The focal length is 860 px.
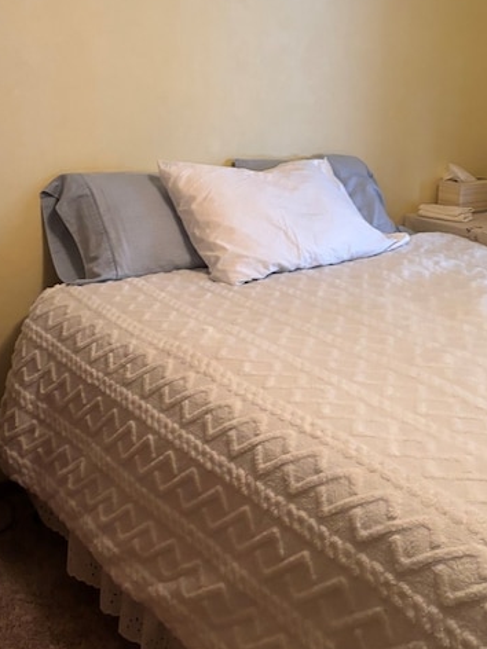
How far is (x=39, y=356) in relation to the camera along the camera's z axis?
7.64 feet

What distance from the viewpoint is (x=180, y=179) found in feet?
8.50

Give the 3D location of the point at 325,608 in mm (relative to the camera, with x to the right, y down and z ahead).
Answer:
(131, 455, 1443)

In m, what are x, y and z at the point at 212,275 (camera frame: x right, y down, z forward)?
(-0.09, -0.14, 2.47)

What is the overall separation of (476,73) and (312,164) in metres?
1.09

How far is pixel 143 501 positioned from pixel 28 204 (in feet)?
3.61

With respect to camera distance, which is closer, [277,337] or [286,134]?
[277,337]

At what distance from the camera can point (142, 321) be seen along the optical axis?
2.13 meters

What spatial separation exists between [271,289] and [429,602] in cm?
122

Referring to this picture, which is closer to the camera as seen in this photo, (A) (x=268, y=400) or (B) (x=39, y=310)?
(A) (x=268, y=400)

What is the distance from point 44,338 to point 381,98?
5.56 ft

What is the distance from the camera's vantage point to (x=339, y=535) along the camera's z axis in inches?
56.1

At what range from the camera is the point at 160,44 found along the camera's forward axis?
8.75 ft

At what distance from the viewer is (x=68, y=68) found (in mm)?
2517

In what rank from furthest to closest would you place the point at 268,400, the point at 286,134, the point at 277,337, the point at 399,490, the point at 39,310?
1. the point at 286,134
2. the point at 39,310
3. the point at 277,337
4. the point at 268,400
5. the point at 399,490

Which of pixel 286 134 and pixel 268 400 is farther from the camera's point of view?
pixel 286 134

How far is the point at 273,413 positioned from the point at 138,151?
1.36m

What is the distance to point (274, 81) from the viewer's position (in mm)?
2945

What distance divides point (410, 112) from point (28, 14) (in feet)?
5.29

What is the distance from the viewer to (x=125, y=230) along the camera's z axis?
2509 mm

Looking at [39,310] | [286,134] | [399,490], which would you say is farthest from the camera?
[286,134]

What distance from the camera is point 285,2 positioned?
2.90m

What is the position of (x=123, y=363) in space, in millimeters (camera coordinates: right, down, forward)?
(-279, 89, 1993)
